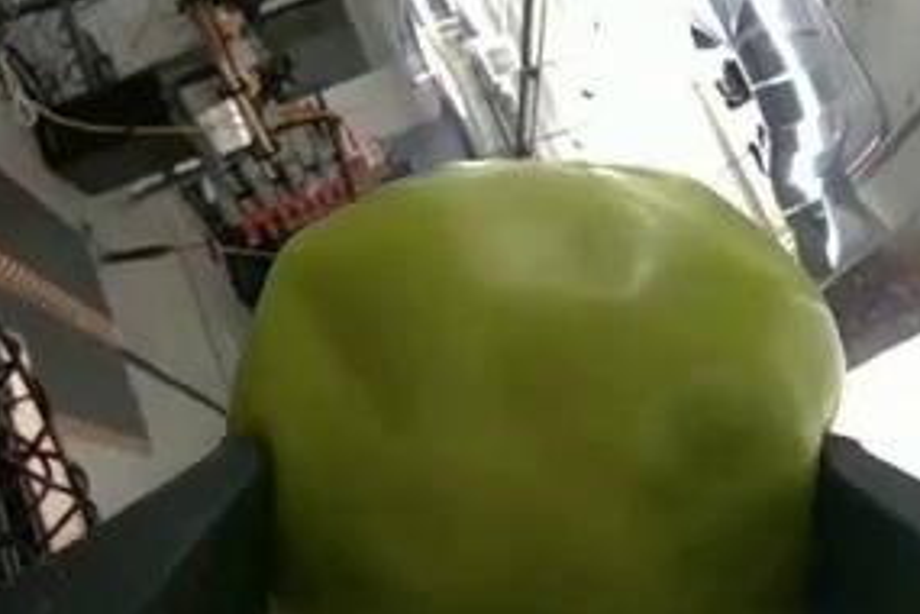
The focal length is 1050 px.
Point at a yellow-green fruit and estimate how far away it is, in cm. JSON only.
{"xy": [543, 373], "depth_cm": 9.3}
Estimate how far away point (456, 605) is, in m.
0.09
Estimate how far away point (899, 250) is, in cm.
335.8
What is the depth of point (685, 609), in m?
0.10
